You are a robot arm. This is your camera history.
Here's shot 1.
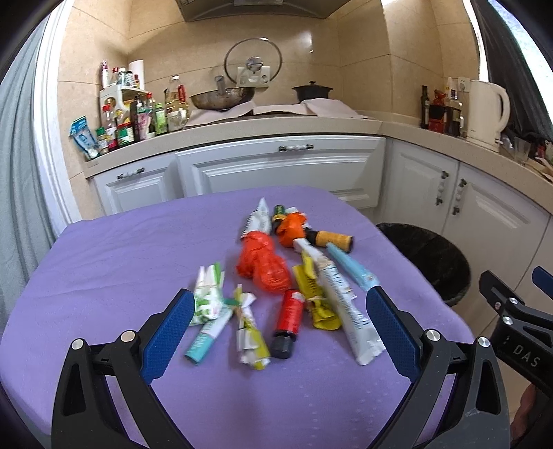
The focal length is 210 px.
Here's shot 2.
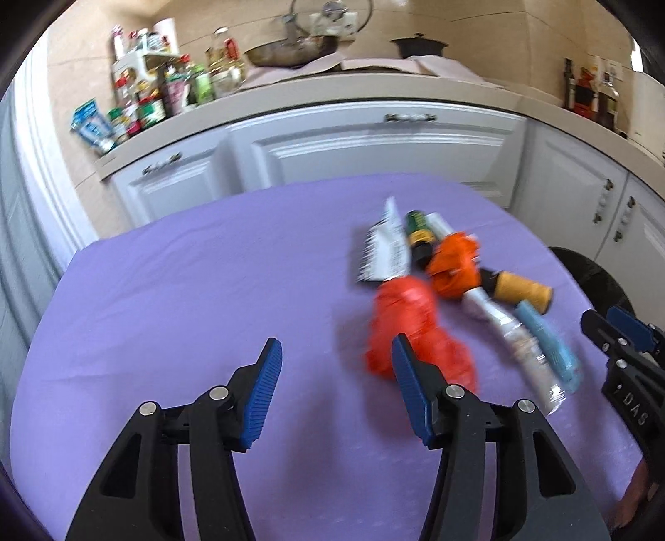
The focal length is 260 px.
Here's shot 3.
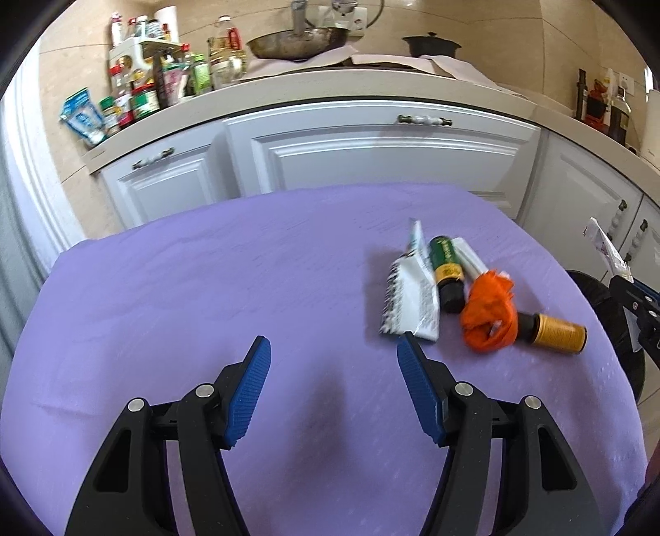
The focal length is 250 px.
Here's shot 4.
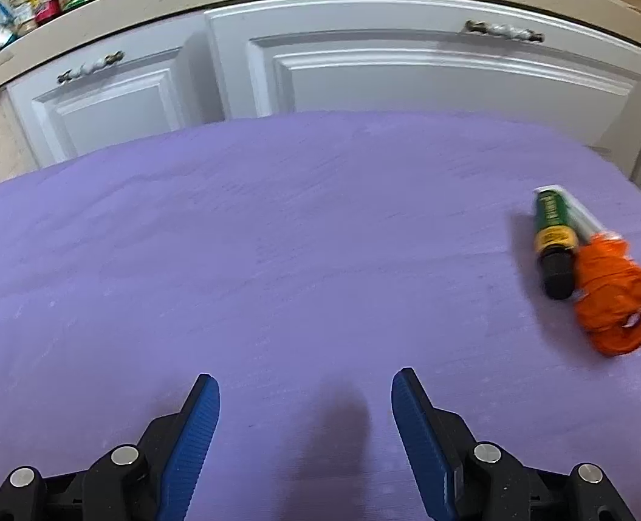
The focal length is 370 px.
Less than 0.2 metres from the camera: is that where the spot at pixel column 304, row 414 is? Yes.
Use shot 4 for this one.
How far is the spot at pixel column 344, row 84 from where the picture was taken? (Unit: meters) 0.464
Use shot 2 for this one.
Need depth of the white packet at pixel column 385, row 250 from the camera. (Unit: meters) 0.212
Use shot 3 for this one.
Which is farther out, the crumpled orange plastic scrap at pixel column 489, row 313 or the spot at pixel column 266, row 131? spot at pixel column 266, row 131
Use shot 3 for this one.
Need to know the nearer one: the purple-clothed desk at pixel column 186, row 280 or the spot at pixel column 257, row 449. spot at pixel column 257, row 449
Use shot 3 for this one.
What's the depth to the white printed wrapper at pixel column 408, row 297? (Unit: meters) 0.165
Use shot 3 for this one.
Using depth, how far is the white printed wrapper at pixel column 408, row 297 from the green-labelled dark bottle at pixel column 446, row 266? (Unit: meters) 0.049
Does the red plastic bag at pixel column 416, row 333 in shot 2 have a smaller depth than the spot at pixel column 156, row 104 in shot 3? Yes.
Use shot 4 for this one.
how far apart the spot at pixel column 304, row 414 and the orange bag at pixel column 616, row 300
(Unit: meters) 0.141
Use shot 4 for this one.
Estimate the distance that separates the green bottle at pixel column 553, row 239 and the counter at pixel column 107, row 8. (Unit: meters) 0.582
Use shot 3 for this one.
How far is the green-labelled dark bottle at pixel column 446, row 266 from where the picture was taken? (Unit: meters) 0.186
